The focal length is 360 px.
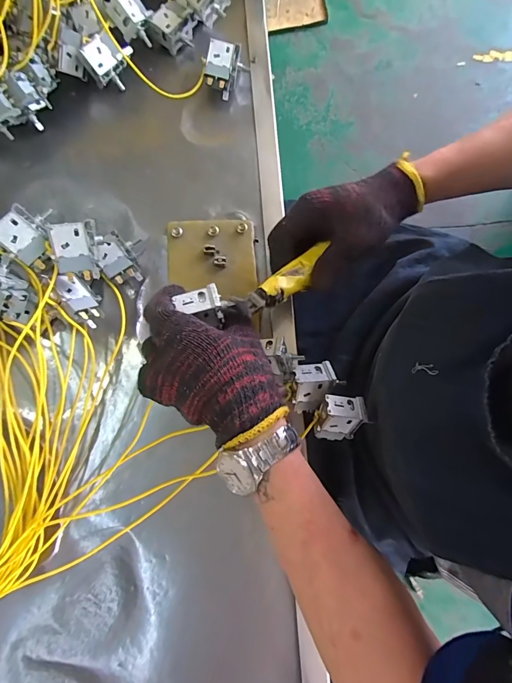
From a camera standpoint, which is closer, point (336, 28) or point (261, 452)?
point (261, 452)

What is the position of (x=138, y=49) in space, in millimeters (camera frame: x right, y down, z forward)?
(-145, -360, 428)

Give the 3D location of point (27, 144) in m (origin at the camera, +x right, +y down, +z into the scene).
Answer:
(-0.286, -0.248, 0.445)

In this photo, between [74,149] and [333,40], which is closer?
[74,149]

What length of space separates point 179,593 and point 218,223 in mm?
379

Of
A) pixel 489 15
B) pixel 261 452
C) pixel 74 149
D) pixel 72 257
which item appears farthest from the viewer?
pixel 489 15

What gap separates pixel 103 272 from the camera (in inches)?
14.79

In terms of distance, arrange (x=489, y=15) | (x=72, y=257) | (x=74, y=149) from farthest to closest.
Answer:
1. (x=489, y=15)
2. (x=74, y=149)
3. (x=72, y=257)

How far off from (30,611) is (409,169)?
21.14 inches

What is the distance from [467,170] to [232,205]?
23.9 cm

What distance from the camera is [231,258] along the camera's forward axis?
0.400 m

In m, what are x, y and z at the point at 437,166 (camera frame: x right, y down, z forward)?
(0.156, -0.150, 0.298)

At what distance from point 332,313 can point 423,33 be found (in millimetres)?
1452

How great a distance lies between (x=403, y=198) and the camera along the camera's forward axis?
0.989ft

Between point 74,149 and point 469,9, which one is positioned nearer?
point 74,149

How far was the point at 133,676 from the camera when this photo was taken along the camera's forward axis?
35.3 centimetres

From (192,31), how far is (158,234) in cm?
28.2

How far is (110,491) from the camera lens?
1.242 feet

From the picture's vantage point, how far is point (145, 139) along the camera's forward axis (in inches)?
17.10

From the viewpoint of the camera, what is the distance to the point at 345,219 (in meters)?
0.303

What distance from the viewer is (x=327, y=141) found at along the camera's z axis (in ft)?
4.158

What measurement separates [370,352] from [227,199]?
0.251 metres

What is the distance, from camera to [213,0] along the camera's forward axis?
40.0 cm
